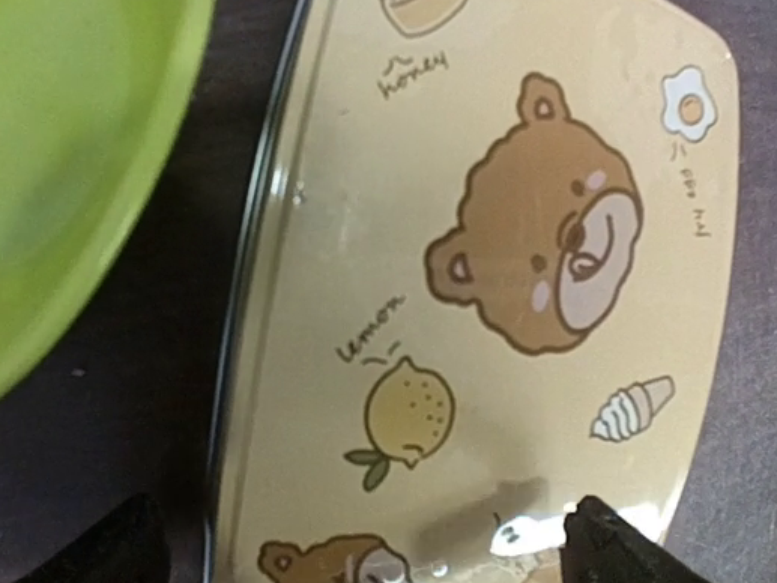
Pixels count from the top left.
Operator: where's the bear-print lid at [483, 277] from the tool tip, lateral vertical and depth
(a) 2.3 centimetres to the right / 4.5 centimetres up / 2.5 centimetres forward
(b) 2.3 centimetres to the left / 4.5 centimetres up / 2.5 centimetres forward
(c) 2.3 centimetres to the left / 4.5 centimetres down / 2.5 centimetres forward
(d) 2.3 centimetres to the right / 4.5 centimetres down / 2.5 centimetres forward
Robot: a
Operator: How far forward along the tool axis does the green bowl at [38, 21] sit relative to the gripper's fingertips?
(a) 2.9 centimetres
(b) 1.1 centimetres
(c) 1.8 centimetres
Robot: a
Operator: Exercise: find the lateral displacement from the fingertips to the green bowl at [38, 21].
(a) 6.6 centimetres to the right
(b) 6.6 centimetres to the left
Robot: b
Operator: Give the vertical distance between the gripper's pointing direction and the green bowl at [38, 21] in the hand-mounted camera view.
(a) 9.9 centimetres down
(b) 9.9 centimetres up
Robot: b
